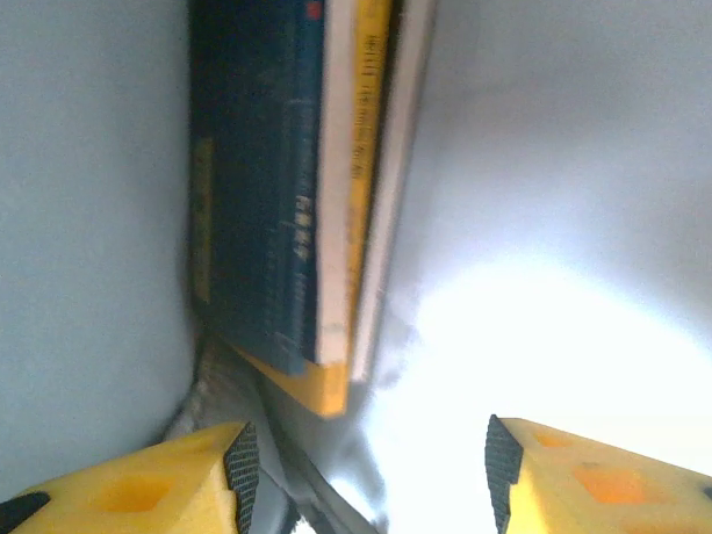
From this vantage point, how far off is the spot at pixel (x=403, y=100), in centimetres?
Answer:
I'd say 20.0 centimetres.
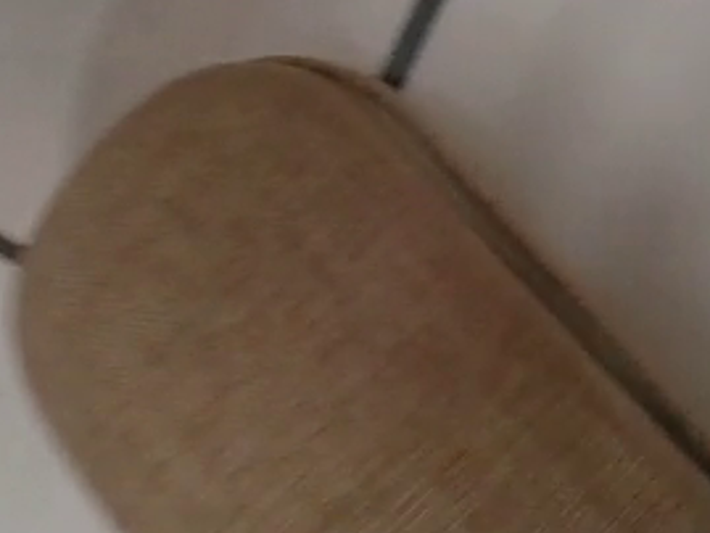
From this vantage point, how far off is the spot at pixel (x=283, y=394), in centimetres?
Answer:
I'd say 12.1 centimetres.
